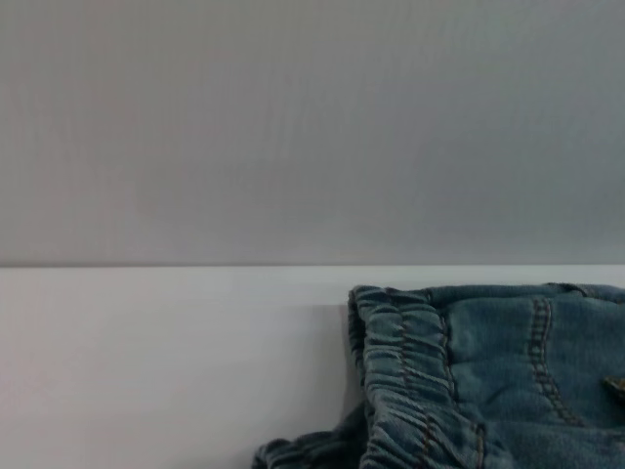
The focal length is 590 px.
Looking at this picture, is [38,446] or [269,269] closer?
[38,446]

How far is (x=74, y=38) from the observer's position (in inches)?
9.59

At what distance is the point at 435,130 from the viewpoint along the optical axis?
0.986 feet

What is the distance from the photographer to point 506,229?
1.193 feet

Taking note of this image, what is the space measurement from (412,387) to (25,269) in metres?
0.222

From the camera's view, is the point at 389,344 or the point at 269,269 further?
the point at 269,269

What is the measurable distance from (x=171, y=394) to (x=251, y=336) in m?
0.053

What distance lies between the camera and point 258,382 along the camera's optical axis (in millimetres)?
299

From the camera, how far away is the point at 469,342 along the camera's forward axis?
0.966 feet

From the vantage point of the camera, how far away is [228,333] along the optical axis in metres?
0.320

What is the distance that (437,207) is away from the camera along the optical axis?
1.121 ft

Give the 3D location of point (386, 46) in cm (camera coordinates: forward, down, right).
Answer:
(26.3, -8.4, 3.5)

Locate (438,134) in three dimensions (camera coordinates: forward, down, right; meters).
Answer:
(0.303, -0.053, 0.067)

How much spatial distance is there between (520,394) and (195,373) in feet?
0.519

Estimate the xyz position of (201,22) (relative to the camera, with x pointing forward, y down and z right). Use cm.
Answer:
(24.5, -8.8, -4.3)

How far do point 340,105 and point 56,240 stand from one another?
169 mm

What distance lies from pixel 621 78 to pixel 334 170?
0.481ft

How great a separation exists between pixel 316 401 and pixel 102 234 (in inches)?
5.71

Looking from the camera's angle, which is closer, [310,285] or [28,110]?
[28,110]

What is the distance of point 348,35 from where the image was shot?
0.845 ft

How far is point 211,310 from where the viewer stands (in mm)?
330
